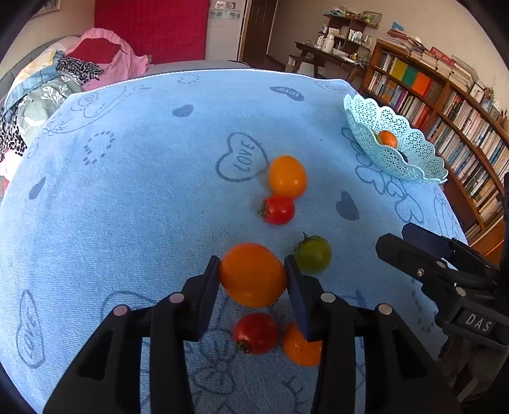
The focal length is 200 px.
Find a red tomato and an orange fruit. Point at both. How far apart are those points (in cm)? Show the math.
Red tomato: at (257, 332), depth: about 10.0 cm
Orange fruit: at (251, 273), depth: about 10.1 cm
Difference across the image: about 3.9 cm
Depth difference = 10.1 - 10.0 = 0.1 cm
Total distance = sqrt(difference across the image^2 + depth difference^2) = sqrt(3.9^2 + 0.1^2) = 3.9 cm
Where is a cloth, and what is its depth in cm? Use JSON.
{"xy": [131, 186], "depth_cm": 16.2}
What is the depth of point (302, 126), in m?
0.268
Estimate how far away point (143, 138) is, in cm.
20.0
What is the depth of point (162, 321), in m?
0.061
